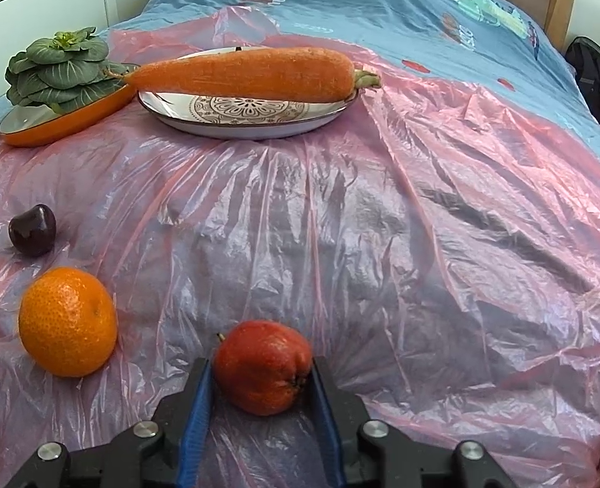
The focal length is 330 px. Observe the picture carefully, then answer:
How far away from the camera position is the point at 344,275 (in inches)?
5.43

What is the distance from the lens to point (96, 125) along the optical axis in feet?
0.761

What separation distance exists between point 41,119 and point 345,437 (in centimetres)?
38.2

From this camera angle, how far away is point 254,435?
97 millimetres

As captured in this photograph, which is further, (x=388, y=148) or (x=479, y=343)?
(x=388, y=148)

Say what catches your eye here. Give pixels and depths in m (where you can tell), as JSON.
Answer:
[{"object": "pink plastic sheet", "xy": [429, 223], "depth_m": 0.161}, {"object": "oval plate", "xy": [173, 109]}, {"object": "red pear", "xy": [264, 373], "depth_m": 0.096}, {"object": "carrot", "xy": [243, 74], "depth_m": 0.229}]

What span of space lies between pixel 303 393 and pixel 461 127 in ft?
0.909

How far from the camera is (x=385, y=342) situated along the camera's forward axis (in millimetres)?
119

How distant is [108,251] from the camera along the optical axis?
14.1 centimetres

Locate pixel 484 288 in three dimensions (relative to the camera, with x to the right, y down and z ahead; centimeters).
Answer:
(8.8, 1.8, 13.6)

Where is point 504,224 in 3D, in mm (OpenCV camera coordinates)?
(123, -15, 168)

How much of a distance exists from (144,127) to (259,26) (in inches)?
10.19

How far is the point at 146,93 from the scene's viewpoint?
237 millimetres

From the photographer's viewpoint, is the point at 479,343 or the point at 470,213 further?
the point at 470,213

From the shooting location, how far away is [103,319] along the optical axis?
0.353ft

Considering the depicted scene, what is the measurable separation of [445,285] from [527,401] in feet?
0.219

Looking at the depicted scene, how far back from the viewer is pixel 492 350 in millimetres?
118

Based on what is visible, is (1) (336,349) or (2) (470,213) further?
(2) (470,213)
